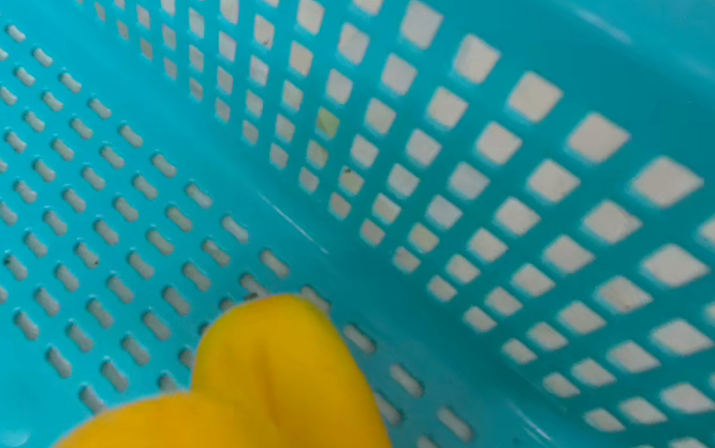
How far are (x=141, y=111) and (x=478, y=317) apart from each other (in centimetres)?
11.3

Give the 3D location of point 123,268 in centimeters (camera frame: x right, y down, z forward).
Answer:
(-7.1, 1.3, 17.9)

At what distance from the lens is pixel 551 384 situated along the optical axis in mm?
169

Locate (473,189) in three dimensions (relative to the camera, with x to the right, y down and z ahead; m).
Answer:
(0.022, -0.007, 0.145)

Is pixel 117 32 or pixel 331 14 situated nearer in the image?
pixel 331 14

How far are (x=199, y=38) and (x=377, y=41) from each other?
60mm

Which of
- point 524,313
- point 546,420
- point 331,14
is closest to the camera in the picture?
point 331,14

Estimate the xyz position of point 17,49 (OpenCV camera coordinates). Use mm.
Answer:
(-119, -57, 192)

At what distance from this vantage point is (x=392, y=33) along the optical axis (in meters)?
0.12

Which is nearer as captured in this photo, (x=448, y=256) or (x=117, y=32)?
(x=448, y=256)

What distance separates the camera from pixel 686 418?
0.15 m

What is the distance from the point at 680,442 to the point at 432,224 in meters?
0.06

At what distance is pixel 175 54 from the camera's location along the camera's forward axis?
0.559 feet

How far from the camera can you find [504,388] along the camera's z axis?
0.18 metres

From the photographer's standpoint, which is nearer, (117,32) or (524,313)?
(524,313)

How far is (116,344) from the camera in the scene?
174 mm

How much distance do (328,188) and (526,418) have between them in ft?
0.24

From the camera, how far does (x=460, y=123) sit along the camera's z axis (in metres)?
0.12

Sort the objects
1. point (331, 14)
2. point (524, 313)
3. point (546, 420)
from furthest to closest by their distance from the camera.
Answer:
point (546, 420), point (524, 313), point (331, 14)

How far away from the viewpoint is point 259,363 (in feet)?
0.45

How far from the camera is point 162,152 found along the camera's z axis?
0.619 ft

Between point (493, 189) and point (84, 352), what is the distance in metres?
0.12

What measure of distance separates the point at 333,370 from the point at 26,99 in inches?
5.34
